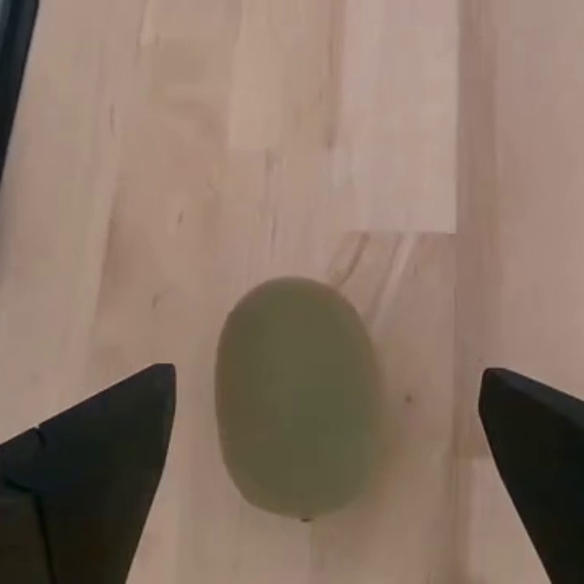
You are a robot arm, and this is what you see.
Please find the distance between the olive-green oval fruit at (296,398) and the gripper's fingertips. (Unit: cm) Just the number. 3.8
